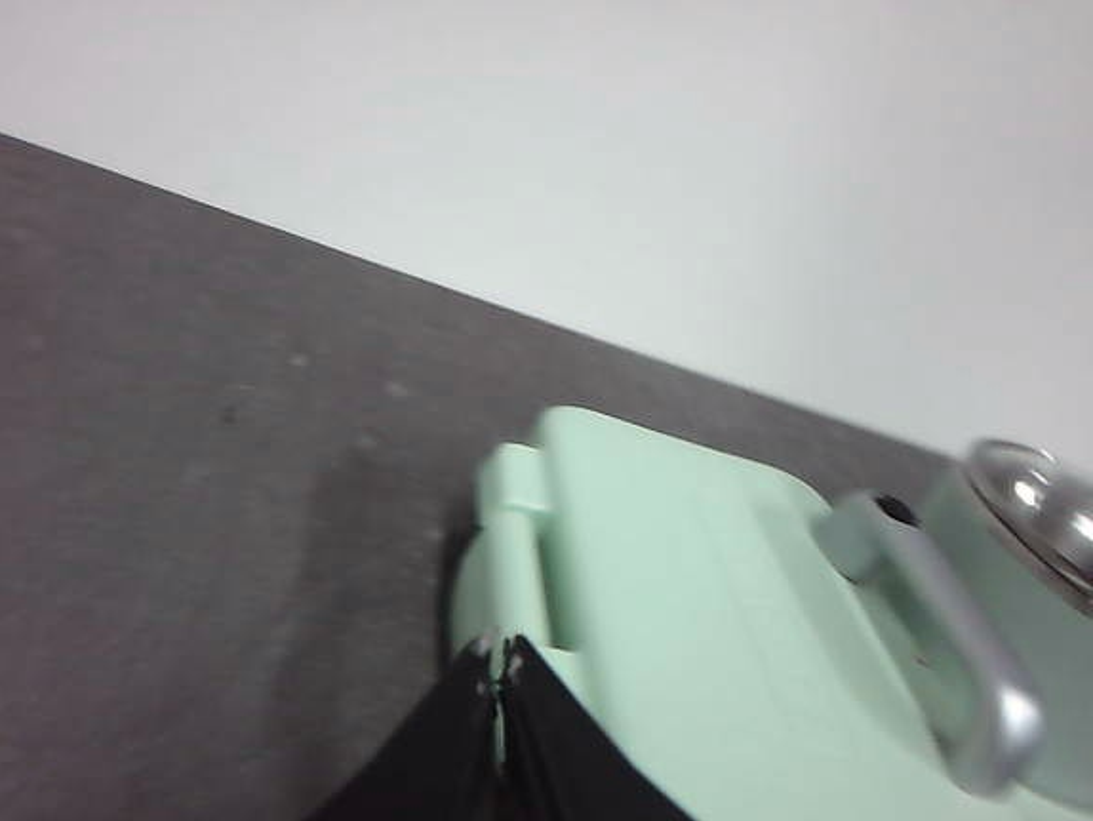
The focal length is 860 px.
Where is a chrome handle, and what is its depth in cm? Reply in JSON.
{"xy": [985, 724], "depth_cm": 29.6}
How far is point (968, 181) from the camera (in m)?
0.713
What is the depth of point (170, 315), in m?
0.527
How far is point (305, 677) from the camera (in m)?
0.345
